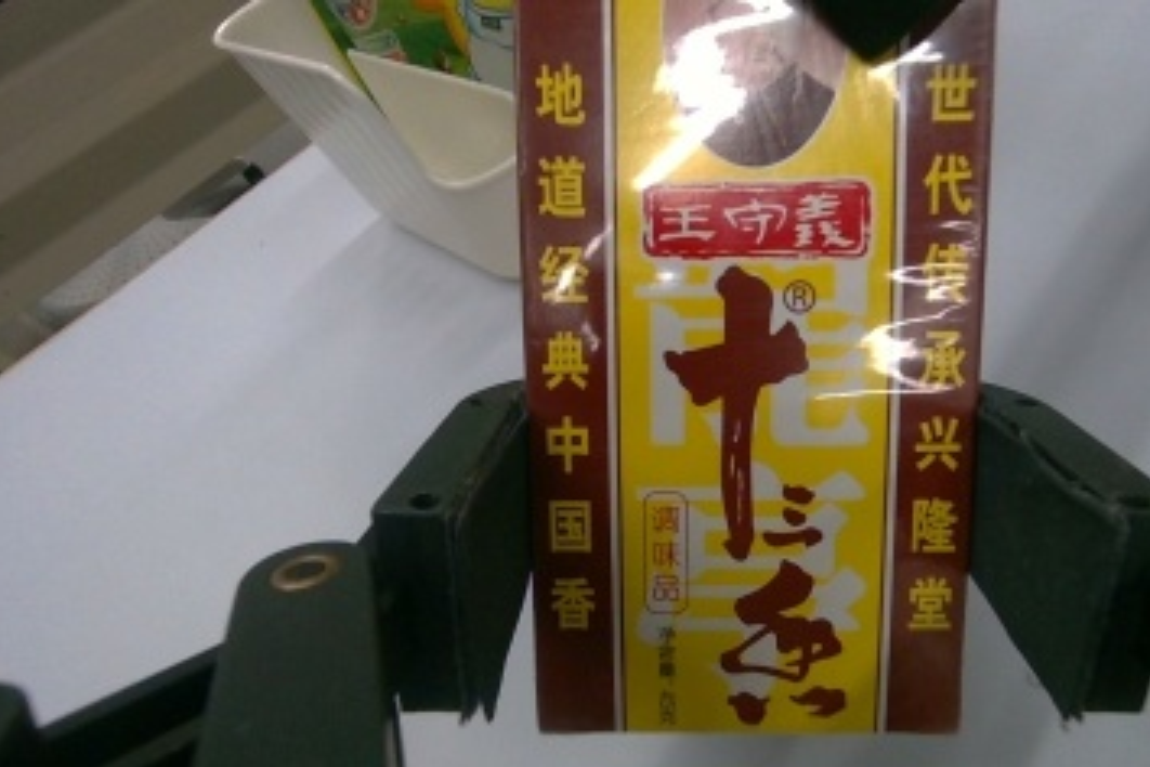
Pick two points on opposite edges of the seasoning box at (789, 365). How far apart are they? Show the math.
True size ≈ 5.4 cm
Opposite edges: (527, 365), (976, 365)
Size in the image = 976 - 527 = 449 px
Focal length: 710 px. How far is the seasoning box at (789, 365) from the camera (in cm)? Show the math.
Depth = focal length * true size / size in the image = 710 * 5.4 / 449 = 8.5 cm
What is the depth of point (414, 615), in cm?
6.3
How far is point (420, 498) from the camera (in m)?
0.068
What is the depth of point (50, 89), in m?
1.054
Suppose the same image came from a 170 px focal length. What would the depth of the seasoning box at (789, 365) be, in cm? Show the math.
Depth = focal length * true size / size in the image = 170 * 5.4 / 449 = 2.0 cm
